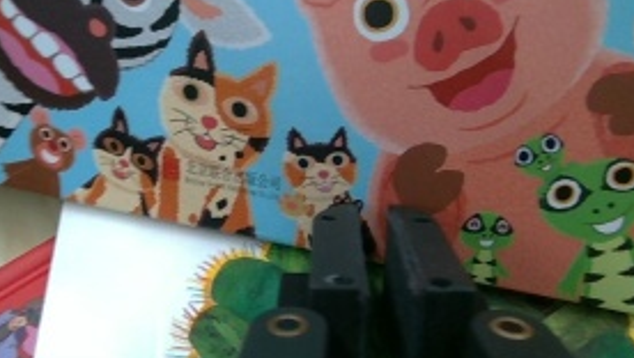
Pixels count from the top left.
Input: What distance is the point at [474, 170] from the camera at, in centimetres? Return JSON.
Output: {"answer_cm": 9}
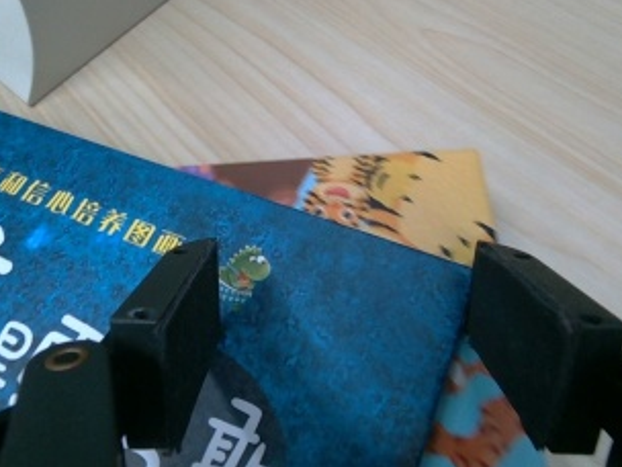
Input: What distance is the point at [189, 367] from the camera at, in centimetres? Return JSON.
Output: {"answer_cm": 8}
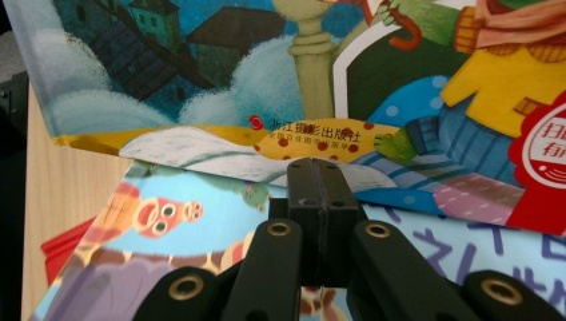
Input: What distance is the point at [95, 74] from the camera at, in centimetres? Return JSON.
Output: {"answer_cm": 14}
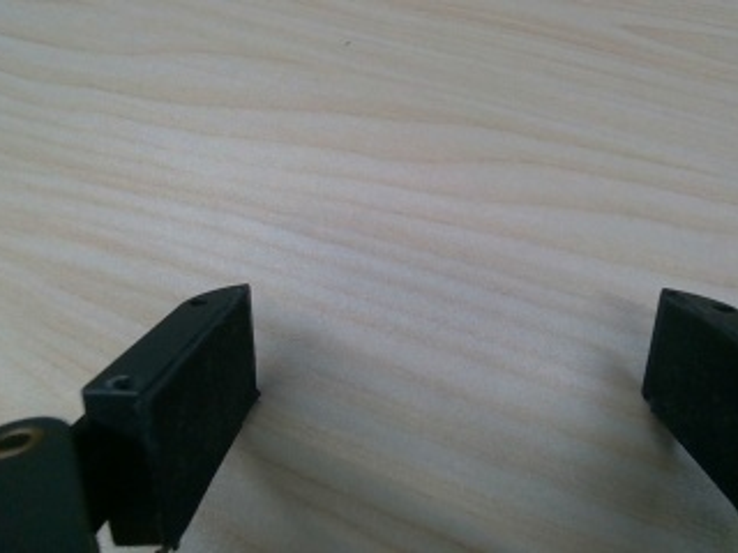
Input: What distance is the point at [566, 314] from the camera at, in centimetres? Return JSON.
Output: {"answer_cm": 11}
